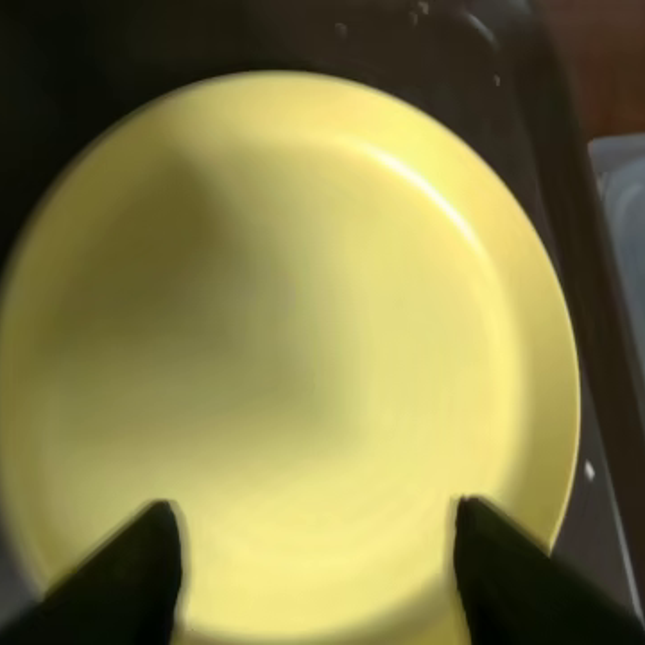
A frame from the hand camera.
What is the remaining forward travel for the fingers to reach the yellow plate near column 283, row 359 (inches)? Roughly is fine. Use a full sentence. Only counting the approach direction, the yellow plate is forward of the fingertip plane by 3 inches.
